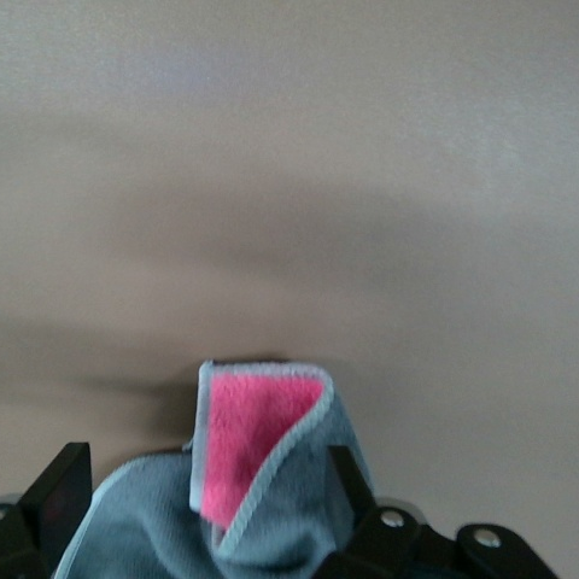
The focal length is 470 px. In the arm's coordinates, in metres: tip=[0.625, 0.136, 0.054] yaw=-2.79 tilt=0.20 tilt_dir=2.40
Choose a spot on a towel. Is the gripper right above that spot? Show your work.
Towel: pixel (252, 483)
Spot straight below the gripper: (208, 407)
Offset right in the picture ≈ 0.016 m
Offset up in the picture ≈ -0.020 m
Picture right, in the arm's axes = (cos(yaw), sin(yaw)) = (cos(-2.79), sin(-2.79)) = (-0.939, -0.344)
Picture up, in the arm's axes = (-sin(yaw), cos(yaw)) = (0.344, -0.939)
Move = offset right · picture right + offset up · picture up = 0.016 · (-0.939, -0.344) + (-0.020) · (0.344, -0.939) = (-0.022, 0.013) m
Target = tip + move = (0.625, 0.136) + (-0.022, 0.013) = (0.603, 0.149) m
Distance to move = √((-0.022)² + 0.013²) = 0.026 m
Lined up (within 0.02 m)? 0.026 ≥ 0.02, so no
